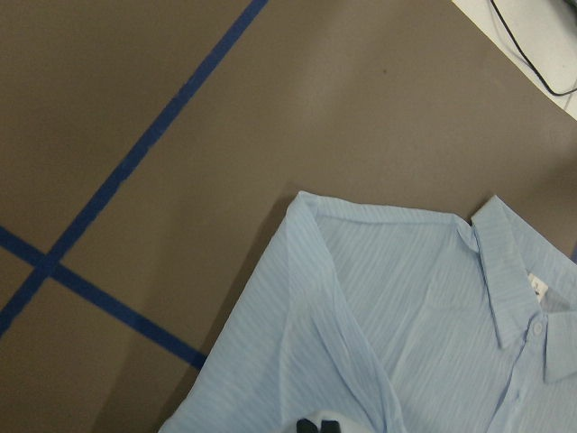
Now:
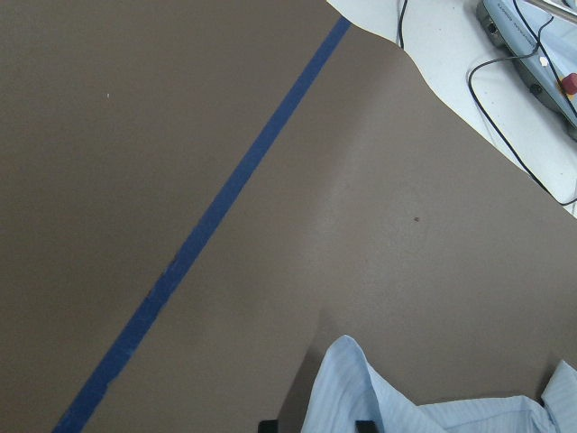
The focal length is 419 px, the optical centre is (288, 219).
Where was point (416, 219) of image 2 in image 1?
[385, 71]
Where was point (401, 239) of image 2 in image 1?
[368, 85]
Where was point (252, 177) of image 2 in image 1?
[251, 23]
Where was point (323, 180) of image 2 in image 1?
[307, 32]
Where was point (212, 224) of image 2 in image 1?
[218, 54]
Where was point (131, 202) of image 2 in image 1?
[161, 32]
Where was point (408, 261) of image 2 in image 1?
[372, 102]
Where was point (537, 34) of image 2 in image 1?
out of view
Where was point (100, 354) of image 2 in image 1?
[141, 129]
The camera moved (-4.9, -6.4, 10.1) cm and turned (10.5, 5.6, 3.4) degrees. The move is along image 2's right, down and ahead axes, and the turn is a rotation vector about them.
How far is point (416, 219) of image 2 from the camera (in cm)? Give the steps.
In image 1: (385, 71)
Lens distortion: small
With the camera's turn undone = (385, 71) rotated by (-10.5, -5.6, -3.4) degrees = (333, 151)
Shift in x = 333 - 416 = -83 px
Pixels from centre = 333 - 288 = 45 px
Depth = (focal length · move right - pixels from centre · move ahead) / shift = (419 · (-4.9) - 45 · 10.1) / (-83) = (-2053.1 - 454.5) / (-83) = -2507.6 / (-83) = 30.2 cm
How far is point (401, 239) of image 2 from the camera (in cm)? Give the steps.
In image 1: (368, 85)
Lens distortion: small
With the camera's turn undone = (368, 85) rotated by (-10.5, -5.6, -3.4) degrees = (318, 164)
Shift in x = 318 - 401 = -83 px
Pixels from centre = 318 - 288 = 30 px
Depth = (focal length · move right - pixels from centre · move ahead) / shift = (419 · (-4.9) - 30 · 10.1) / (-83) = (-2053.1 - 303) / (-83) = -2356.1 / (-83) = 28.4 cm
